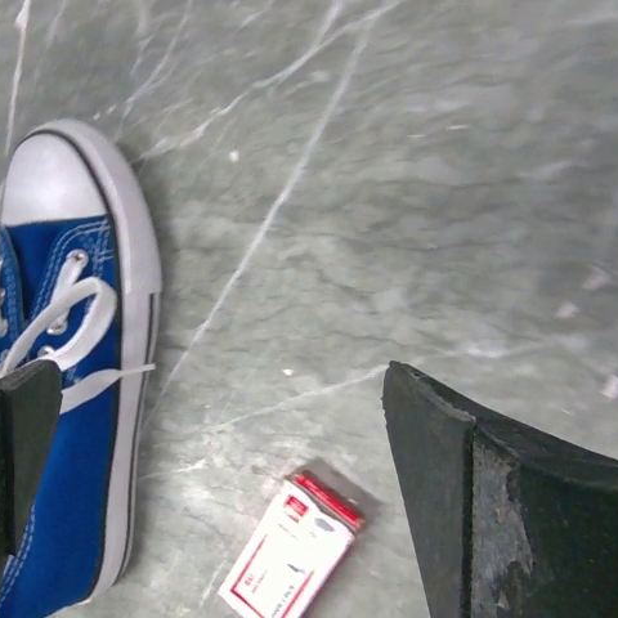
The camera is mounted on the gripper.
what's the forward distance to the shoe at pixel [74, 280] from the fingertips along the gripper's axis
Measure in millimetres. 98
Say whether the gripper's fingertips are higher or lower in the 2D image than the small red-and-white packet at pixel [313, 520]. higher
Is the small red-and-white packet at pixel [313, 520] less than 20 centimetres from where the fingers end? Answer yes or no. yes
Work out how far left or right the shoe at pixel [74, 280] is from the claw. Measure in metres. left by 0.07
